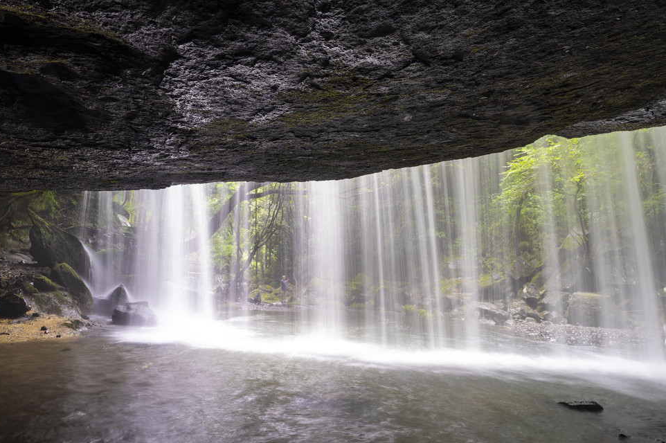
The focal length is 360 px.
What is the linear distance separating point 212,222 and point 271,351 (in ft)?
33.0

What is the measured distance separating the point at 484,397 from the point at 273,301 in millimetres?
21741

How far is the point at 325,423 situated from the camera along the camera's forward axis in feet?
14.6

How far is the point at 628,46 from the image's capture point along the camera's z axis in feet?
8.58

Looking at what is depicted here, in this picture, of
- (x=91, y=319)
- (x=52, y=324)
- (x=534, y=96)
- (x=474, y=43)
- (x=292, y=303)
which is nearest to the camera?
(x=474, y=43)

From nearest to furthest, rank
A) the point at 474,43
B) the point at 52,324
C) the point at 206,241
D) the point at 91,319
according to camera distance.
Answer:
1. the point at 474,43
2. the point at 52,324
3. the point at 91,319
4. the point at 206,241

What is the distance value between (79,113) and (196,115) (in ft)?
3.94

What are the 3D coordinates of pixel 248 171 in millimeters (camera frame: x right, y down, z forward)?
(-1210, -721, 5194)

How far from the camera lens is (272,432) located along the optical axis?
4.12 m

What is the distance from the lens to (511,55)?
2.64 meters

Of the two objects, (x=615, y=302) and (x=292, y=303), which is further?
(x=292, y=303)

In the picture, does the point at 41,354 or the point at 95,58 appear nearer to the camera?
the point at 95,58

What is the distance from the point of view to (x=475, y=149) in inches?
181

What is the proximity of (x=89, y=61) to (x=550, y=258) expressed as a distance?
810 inches

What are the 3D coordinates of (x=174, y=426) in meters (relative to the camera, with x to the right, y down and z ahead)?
(-1.83, 2.36, 4.14)

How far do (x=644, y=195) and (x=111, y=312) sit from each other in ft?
77.6

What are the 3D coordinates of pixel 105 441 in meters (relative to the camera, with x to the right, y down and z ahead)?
(-2.34, 2.26, 3.68)

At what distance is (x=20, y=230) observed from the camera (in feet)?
38.6

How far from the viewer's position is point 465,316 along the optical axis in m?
18.8

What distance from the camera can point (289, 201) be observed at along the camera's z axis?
24.4 meters

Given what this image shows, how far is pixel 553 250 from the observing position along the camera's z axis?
18575 millimetres

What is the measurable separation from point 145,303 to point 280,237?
14905 millimetres
